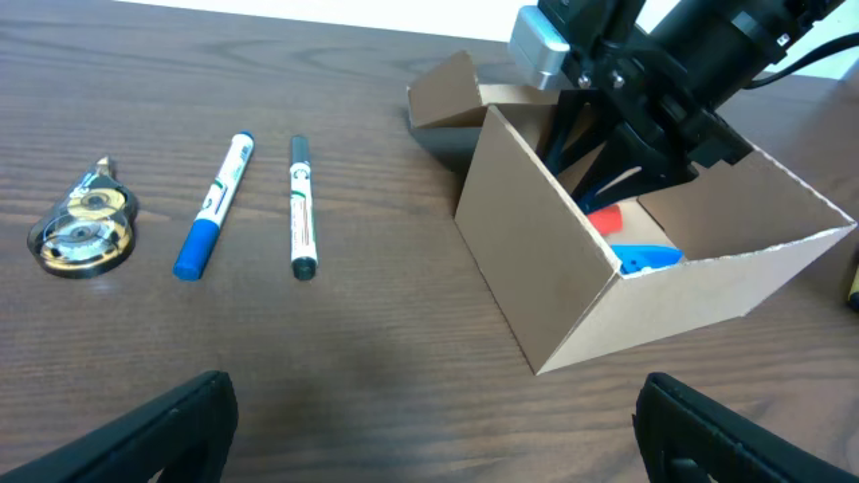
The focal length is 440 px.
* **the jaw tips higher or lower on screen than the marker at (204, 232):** lower
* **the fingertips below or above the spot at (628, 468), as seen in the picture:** above
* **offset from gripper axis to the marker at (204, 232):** left by 139 mm, then down by 39 mm
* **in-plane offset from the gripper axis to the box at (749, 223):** right by 230 mm, then down by 53 mm
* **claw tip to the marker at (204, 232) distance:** 223 mm
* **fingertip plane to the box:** 217 mm
